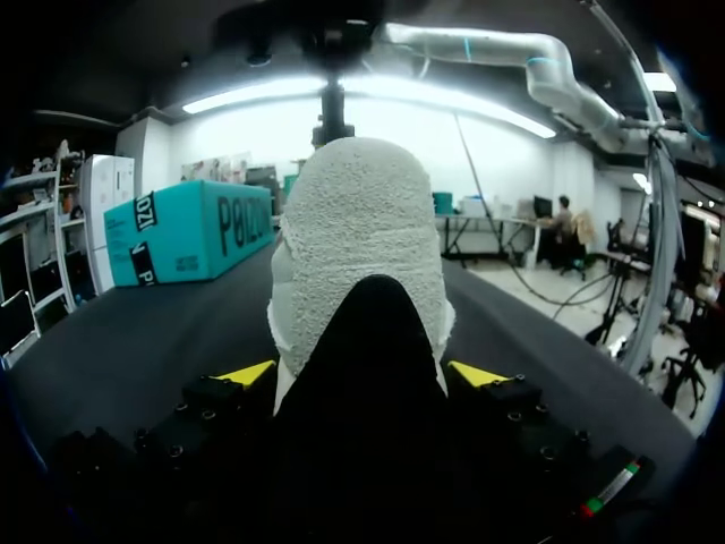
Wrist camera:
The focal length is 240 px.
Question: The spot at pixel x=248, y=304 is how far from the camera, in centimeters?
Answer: About 23.9 centimeters.

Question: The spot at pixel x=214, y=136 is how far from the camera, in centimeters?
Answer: About 252.3 centimeters.

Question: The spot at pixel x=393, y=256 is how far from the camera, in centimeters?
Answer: About 9.3 centimeters.

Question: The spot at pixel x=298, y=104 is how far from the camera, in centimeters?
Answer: About 258.1 centimeters.

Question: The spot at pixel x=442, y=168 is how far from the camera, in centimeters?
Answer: About 304.8 centimeters.

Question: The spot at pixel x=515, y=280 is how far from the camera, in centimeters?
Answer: About 261.6 centimeters.

